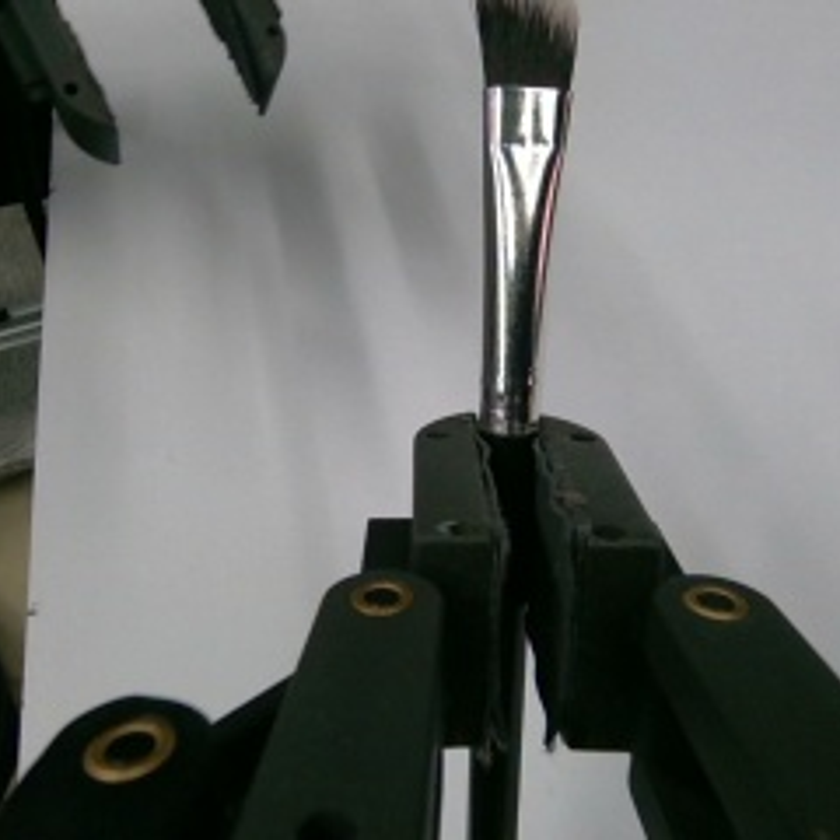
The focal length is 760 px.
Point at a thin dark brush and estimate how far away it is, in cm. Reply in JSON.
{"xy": [523, 36], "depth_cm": 8.5}
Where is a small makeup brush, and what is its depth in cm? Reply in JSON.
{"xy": [516, 183], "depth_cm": 8.9}
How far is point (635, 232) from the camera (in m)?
0.27
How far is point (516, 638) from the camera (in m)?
0.09
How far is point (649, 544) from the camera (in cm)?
7.2
